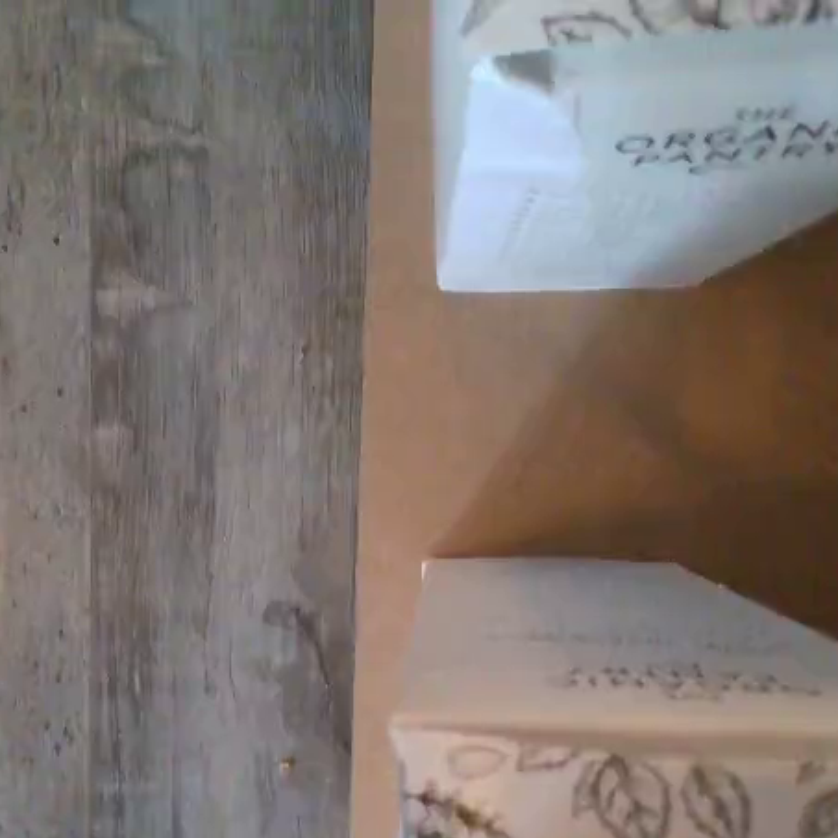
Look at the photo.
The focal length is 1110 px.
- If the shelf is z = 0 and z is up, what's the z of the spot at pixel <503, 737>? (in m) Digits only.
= 0.186
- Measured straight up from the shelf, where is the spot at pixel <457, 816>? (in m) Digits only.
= 0.187
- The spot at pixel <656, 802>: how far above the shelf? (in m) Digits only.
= 0.188
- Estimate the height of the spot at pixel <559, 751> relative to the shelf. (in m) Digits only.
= 0.188
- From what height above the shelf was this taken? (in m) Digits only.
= 0.294
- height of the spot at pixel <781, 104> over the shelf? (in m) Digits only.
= 0.174
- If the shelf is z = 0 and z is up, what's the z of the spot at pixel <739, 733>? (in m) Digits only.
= 0.185
